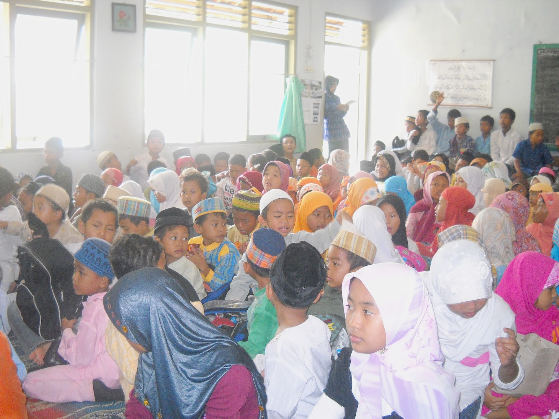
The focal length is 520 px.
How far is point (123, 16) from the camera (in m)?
6.14
